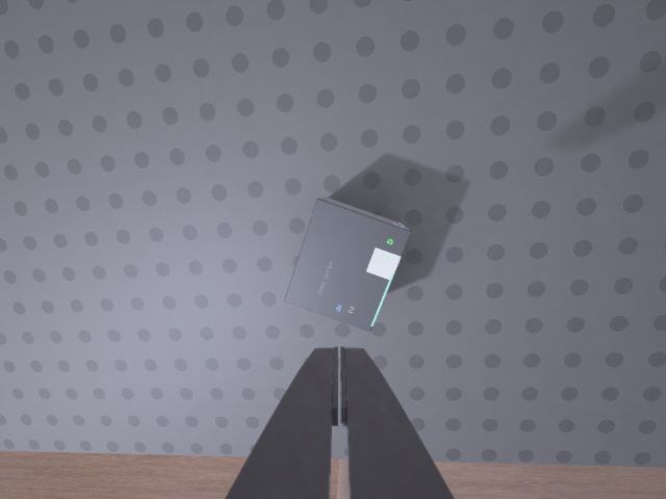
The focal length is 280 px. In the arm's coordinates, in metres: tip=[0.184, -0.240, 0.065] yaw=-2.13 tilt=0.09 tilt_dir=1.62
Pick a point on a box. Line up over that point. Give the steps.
Box: pixel (347, 263)
Going straight down, the gripper lands at: (348, 279)
Error right in the picture: about -0.002 m
Error up in the picture: about 0.012 m
Picture right, in the arm's axes = (cos(yaw), sin(yaw)) = (cos(-2.13), sin(-2.13)) = (-0.531, -0.848)
Picture up, in the arm's axes = (-sin(yaw), cos(yaw)) = (0.848, -0.531)
Move = error right * picture right + error up * picture up = -0.002 * (-0.531, -0.848) + 0.012 * (0.848, -0.531) = (0.011, -0.005) m
Target = tip + move = (0.184, -0.240) + (0.011, -0.005) = (0.195, -0.245) m
Length of the move = sqrt(0.011^2 + (-0.005)^2) = 0.012 m
Lined up before moving (within 0.02 m)? 0.012 < 0.02, so yes
